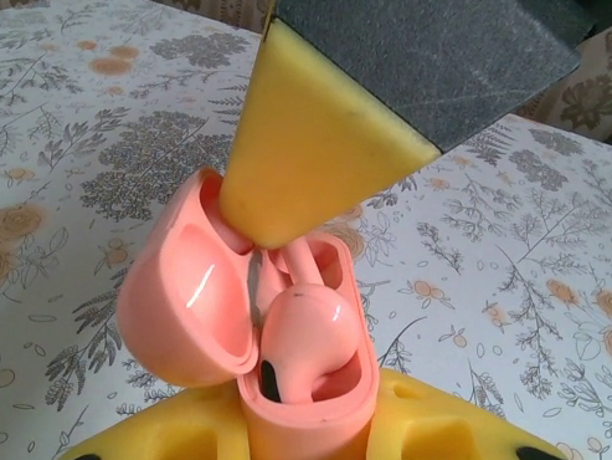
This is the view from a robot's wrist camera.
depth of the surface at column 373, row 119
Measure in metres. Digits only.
0.078
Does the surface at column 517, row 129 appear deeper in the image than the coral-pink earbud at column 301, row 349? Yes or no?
yes
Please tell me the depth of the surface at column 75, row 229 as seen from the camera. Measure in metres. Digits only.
0.294
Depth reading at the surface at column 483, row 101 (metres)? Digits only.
0.081
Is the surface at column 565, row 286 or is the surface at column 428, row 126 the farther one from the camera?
surface at column 565, row 286
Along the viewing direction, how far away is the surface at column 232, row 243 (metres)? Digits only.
0.088
